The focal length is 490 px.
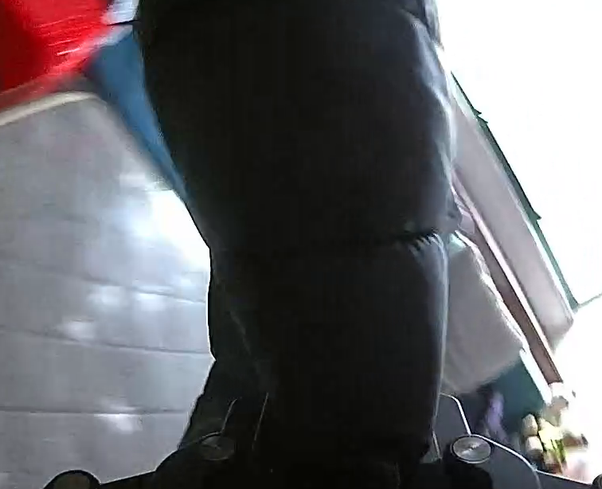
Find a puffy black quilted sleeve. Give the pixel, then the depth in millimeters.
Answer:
[294, 56], 63 millimeters

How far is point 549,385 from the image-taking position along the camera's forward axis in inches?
107.82

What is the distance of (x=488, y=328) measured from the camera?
7.244ft

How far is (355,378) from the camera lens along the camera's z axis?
7.5cm

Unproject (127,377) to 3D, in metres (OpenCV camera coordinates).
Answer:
(-0.151, 0.115, 0.395)

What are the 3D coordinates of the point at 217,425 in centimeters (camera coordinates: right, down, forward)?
(-1.7, 3.6, 9.2)

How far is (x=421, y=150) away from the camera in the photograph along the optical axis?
69mm

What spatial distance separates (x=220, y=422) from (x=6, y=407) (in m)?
0.29

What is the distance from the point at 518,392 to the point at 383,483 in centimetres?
288.0

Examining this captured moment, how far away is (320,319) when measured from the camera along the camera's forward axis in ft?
0.24

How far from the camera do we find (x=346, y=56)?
0.208 feet

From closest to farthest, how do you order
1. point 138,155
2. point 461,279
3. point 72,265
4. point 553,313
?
point 72,265, point 138,155, point 461,279, point 553,313

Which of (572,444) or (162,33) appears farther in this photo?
(572,444)

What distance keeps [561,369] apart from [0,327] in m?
3.21

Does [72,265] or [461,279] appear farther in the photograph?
[461,279]

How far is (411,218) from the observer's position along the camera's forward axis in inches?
2.81

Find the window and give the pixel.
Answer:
(596,88)

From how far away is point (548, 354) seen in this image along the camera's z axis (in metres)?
2.77

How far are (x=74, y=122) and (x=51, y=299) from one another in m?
0.22
